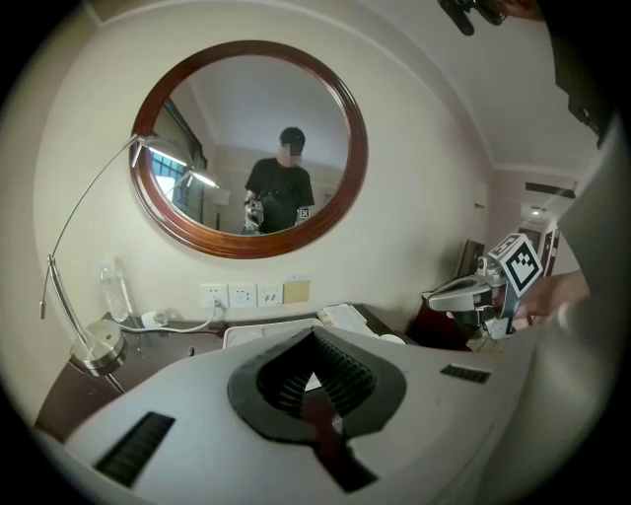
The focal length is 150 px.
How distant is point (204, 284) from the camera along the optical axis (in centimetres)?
41.1

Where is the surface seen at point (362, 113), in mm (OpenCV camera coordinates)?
(199, -553, 464)

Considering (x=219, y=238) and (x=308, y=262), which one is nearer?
(x=219, y=238)

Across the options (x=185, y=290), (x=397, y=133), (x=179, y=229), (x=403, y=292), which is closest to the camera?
(x=179, y=229)

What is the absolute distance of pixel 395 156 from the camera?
0.573 m

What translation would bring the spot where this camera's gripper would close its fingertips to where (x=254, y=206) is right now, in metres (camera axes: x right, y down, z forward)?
(-0.181, -0.180, 0.304)

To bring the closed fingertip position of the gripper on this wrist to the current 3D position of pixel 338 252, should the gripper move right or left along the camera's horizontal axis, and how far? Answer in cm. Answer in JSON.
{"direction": "right", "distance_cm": 9.1}

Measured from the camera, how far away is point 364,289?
690mm

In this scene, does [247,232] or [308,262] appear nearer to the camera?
[247,232]

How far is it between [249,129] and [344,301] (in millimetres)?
747

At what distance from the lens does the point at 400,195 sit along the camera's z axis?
25.14 inches

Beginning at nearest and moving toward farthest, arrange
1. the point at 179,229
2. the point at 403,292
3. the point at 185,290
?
the point at 179,229
the point at 185,290
the point at 403,292

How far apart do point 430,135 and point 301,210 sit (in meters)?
0.970

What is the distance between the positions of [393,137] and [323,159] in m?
0.408

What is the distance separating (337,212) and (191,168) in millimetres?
480

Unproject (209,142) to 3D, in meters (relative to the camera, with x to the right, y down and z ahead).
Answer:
(-0.297, -0.306, 0.318)

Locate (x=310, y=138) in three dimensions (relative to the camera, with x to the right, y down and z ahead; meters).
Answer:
(-0.011, -0.366, 0.423)

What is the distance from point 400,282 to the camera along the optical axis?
80.9 cm

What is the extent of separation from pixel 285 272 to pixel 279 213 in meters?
0.205

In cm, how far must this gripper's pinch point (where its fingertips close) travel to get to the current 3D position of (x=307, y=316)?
50.9

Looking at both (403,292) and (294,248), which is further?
(403,292)

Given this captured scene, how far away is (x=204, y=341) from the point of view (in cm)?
34.5

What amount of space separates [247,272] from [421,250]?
3.199ft

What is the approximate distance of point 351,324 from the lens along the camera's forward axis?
518 mm

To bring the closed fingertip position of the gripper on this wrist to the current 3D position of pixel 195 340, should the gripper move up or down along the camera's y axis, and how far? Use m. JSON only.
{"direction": "down", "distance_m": 0.223}

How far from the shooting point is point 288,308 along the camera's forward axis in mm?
552

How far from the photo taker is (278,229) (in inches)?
17.87
